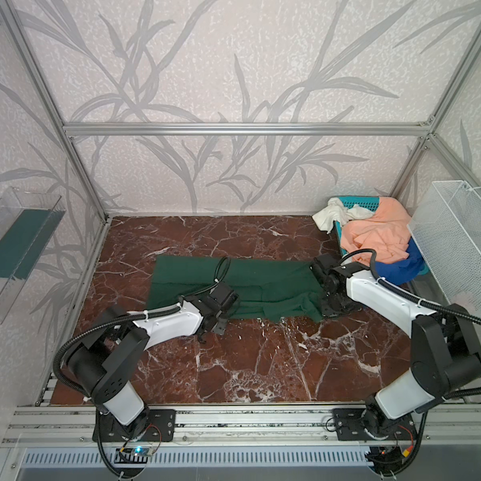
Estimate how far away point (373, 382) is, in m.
0.82
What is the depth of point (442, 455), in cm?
71.2
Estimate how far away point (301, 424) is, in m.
0.76
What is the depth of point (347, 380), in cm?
82.6
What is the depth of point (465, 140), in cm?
85.5
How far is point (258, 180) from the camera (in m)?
1.17
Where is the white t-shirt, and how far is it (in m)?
(334, 214), 1.094 m
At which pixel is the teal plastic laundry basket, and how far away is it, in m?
(372, 202), 1.167 m
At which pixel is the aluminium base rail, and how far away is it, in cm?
(217, 425), 76.2 cm
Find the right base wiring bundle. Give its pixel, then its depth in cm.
(394, 460), 71.4 cm
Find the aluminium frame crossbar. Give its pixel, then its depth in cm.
(399, 129), 97.1 cm
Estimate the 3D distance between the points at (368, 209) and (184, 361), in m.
0.88
